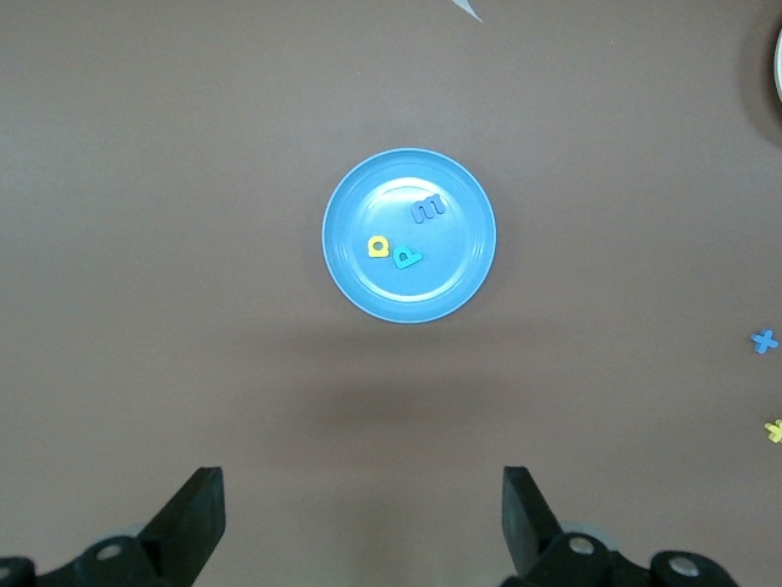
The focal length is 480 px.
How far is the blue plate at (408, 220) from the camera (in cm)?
54.1
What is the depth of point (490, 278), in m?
0.565
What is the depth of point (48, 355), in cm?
58.7
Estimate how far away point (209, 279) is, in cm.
57.0
